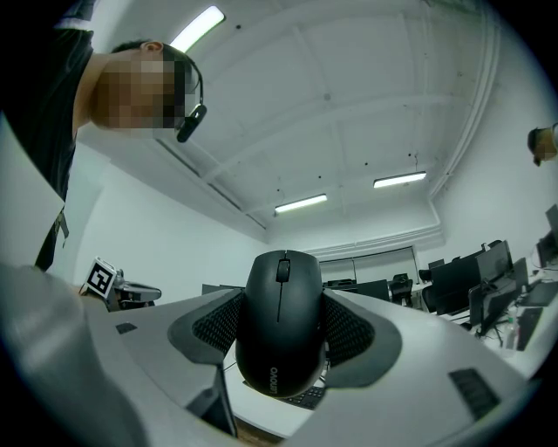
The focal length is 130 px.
Query: Depth reading at point (x=345, y=126)?
Result: 1.79 m
Query: I'm wondering how far point (x=345, y=126) is from point (x=236, y=104).
Result: 1.78 m
Query: ok so point (x=207, y=240) and point (x=236, y=104), which one is further away from the camera in this shot
Result: point (x=207, y=240)
Query: Tell me the distance from the viewpoint to point (x=317, y=254).
Result: 3.50 m
Query: Compared with point (x=309, y=156), is point (x=334, y=267) closer to the camera? Answer yes or no.
Result: no
Query: Give me the range from the camera to point (x=234, y=129).
Result: 1.92 m
